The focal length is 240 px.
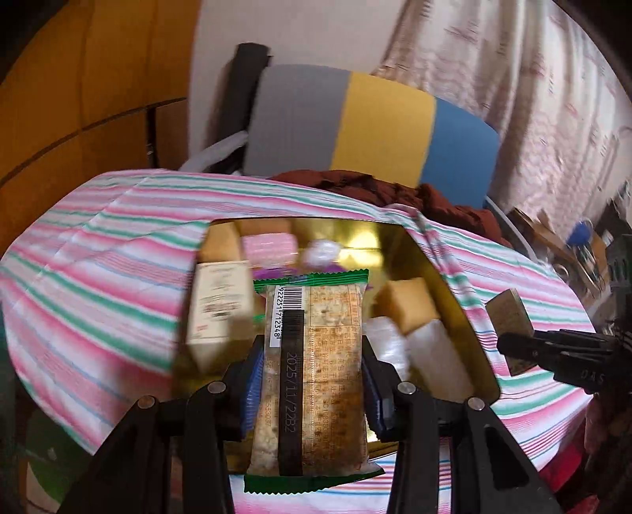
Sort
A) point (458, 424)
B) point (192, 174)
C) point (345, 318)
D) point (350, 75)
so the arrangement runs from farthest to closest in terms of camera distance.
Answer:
point (350, 75), point (192, 174), point (345, 318), point (458, 424)

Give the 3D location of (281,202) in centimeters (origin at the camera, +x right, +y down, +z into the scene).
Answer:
(-5.4, -13.9, 43.8)

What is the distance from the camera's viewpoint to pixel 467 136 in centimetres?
77.0

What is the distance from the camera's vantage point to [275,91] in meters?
0.793

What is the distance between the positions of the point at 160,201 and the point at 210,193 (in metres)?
0.105

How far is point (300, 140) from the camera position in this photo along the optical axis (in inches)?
34.70

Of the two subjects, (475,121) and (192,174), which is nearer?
(192,174)

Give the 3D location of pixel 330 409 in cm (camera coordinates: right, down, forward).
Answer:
(0.8, 5.4, 8.8)

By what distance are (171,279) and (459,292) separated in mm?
414

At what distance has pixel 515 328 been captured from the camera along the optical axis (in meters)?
0.139

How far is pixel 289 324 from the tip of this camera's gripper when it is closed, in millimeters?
23

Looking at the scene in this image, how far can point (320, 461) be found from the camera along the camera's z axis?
0.243 feet

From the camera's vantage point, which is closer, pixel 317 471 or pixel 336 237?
pixel 317 471

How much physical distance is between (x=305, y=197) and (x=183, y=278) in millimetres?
287

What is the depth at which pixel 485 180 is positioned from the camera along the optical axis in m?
0.851

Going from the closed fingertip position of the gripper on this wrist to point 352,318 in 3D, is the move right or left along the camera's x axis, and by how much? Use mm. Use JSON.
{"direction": "right", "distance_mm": 20}

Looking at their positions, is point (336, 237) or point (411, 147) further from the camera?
point (411, 147)

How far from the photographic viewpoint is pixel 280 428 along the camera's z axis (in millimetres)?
83

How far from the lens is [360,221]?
1.082 ft

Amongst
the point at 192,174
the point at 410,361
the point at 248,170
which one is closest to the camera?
the point at 410,361

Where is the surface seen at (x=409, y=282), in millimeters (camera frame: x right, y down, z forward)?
(117, 7, 271)

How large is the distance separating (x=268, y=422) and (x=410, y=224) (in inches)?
18.36

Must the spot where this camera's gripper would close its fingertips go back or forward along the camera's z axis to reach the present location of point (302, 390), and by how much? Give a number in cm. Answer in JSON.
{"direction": "back", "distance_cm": 3.7}

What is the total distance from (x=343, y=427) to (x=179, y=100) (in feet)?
4.874

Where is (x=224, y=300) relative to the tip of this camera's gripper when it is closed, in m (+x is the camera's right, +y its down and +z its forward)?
(-0.072, -0.014, 0.065)

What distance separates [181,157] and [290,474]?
4.989 feet

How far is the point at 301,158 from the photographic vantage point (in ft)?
3.024
